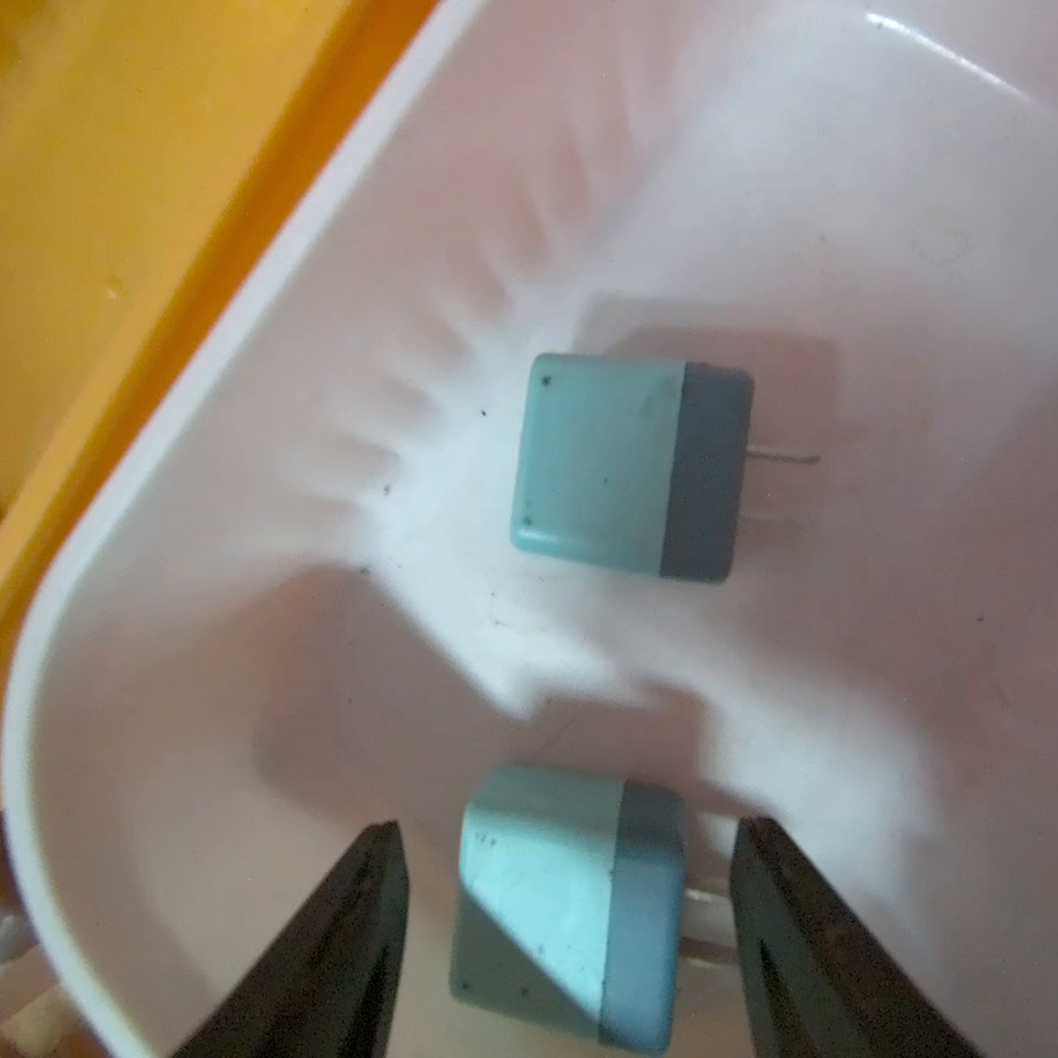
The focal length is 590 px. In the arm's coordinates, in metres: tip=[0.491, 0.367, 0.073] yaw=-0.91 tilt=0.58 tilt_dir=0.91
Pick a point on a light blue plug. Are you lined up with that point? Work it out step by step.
Light blue plug: at (544, 897)
Where the gripper would land: (592, 793)
Offset right in the image ≈ -0.009 m
Offset up in the image ≈ -0.017 m
Image right, in the arm's axes = (cos(yaw), sin(yaw)) = (cos(-0.91), sin(-0.91)) = (0.614, -0.790)
Image up, in the arm's axes = (-sin(yaw), cos(yaw)) = (0.790, 0.614)
Move = offset right × image right + offset up × image up = -0.009 × (0.614, -0.790) + (-0.017) × (0.790, 0.614) = (-0.019, -0.003) m
Target = tip + move = (0.491, 0.367) + (-0.019, -0.003) = (0.472, 0.364) m
Length of the move = √((-0.019)² + (-0.003)²) = 0.019 m
Lined up (within 0.02 m)? 0.019 < 0.02, so yes
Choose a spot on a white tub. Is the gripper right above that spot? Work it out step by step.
White tub: at (1024, 275)
Where the gripper would land: (592, 793)
Offset right in the image ≈ 0.093 m
Offset up in the image ≈ 0.104 m
Image right, in the arm's axes = (cos(yaw), sin(yaw)) = (cos(-0.91), sin(-0.91)) = (0.614, -0.790)
Image up, in the arm's axes = (-sin(yaw), cos(yaw)) = (0.790, 0.614)
Move = offset right × image right + offset up × image up = 0.093 × (0.614, -0.790) + 0.104 × (0.790, 0.614) = (0.139, -0.010) m
Target = tip + move = (0.491, 0.367) + (0.139, -0.010) = (0.630, 0.357) m
Length of the move = √(0.139² + (-0.010)²) = 0.139 m
Lined up (within 0.02 m)? 0.139 ≥ 0.02, so no
